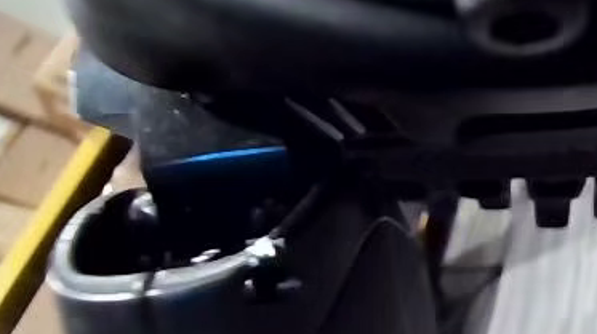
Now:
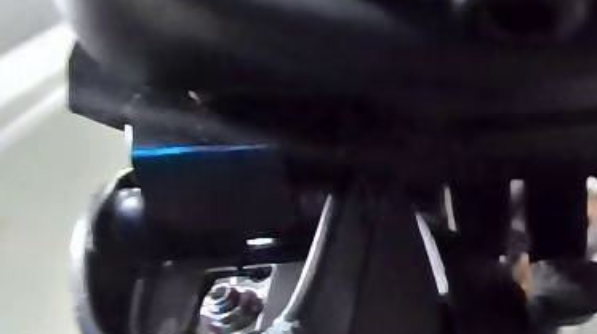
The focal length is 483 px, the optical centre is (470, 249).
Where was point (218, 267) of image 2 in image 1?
moved
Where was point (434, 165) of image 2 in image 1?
on the gripper
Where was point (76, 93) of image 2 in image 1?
on the gripper
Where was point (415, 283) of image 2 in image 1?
moved
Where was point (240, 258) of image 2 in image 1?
moved
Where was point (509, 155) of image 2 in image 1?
on the gripper
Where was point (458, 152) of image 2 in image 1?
on the gripper
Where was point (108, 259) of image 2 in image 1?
on the gripper
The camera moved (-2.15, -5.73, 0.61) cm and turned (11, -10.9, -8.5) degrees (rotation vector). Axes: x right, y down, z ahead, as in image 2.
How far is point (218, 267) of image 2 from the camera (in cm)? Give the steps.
Same point in image 1: it moved, so can't triangulate
Estimated depth ≈ 6.2 cm
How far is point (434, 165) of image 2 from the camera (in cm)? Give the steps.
Same point in image 1: it moves with the camera, so can't triangulate
Estimated depth ≈ 6.6 cm
